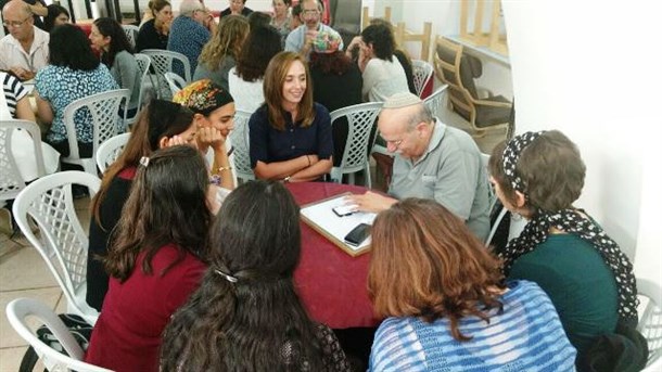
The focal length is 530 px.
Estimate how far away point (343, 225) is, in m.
2.03
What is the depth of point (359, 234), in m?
1.88
